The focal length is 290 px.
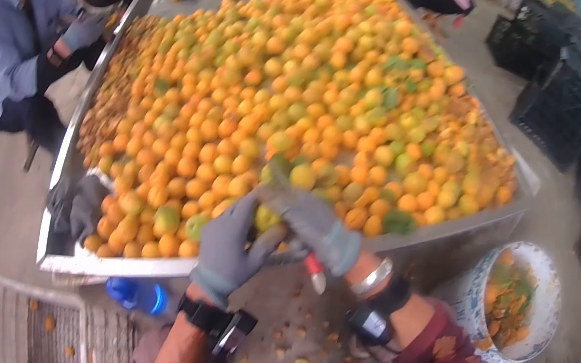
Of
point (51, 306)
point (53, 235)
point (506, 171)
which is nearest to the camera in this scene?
point (53, 235)

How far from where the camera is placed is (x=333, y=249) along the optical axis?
12.38 inches

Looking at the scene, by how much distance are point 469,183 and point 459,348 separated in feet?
1.168

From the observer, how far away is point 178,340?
0.960 ft

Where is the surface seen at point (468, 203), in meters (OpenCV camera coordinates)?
(0.355, 0.051, 0.504)

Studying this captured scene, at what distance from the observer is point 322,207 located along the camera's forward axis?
0.346 metres

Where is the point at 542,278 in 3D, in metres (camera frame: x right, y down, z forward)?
(0.673, 0.282, 0.527)

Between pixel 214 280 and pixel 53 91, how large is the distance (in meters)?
1.330

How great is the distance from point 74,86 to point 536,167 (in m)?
2.488

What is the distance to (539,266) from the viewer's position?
541 mm

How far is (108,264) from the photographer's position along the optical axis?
0.397 meters

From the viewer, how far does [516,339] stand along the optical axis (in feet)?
1.678

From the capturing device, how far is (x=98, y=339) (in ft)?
1.750

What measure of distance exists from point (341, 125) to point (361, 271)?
352 mm

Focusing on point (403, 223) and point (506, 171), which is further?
point (506, 171)

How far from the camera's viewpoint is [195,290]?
322 millimetres

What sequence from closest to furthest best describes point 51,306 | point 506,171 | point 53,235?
1. point 53,235
2. point 506,171
3. point 51,306

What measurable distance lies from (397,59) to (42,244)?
34.62 inches

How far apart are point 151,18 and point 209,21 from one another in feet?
0.782

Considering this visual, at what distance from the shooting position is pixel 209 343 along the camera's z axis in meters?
0.310

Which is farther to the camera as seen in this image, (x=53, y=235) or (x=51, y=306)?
(x=51, y=306)

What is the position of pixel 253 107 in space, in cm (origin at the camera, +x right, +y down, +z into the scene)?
(-8.1, -15.9, 60.7)

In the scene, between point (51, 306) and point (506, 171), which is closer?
point (506, 171)
